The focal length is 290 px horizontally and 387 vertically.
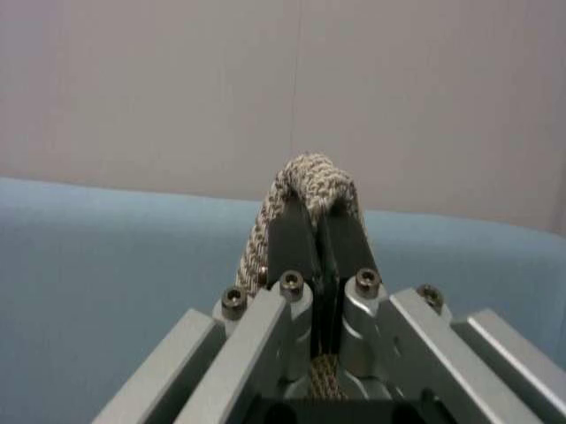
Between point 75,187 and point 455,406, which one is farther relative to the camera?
point 75,187

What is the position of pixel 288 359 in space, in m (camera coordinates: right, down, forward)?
(0.003, 0.035, 0.092)

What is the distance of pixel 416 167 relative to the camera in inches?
27.31

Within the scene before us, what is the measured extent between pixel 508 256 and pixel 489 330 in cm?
66.3

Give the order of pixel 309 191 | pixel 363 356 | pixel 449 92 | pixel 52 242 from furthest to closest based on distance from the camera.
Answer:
pixel 449 92 → pixel 52 242 → pixel 309 191 → pixel 363 356

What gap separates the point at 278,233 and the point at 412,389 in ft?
0.209

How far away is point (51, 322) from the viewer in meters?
0.529

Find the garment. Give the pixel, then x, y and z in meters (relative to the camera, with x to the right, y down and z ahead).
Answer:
(309,177), at (0.014, -0.013, 0.136)

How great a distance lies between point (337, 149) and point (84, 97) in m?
0.559

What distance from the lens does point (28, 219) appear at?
19.90 inches

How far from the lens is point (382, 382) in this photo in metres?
0.092

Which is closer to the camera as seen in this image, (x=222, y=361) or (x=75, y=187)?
(x=222, y=361)

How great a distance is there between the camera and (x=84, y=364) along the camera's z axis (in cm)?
54.5

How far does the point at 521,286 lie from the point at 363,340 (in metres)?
0.697

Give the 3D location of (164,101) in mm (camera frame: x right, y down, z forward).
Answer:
(-250, -184, 618)

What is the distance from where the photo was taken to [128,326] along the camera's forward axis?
21.19 inches

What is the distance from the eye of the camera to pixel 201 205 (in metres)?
0.546

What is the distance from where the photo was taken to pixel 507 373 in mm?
66
